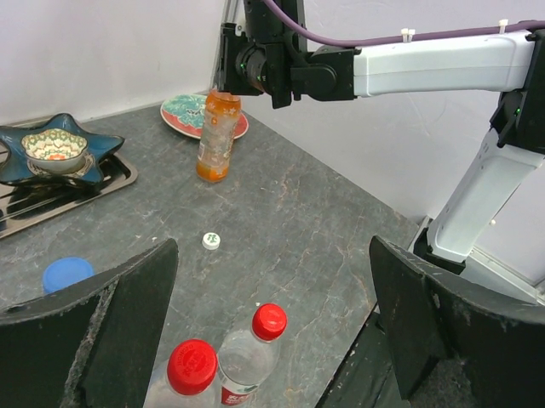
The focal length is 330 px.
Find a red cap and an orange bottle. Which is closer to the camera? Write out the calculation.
Red cap: pixel (192, 367), depth ~ 21.2 cm
Orange bottle: pixel (222, 112), depth ~ 57.4 cm
Compare the depths: 21.2 < 57.4
Answer: red cap
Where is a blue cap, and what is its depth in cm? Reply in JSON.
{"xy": [65, 272], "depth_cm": 23.9}
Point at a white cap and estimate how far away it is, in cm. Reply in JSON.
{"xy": [210, 240], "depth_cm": 57.6}
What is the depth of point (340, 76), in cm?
38.8
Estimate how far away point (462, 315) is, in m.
0.077
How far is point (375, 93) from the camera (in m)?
0.394
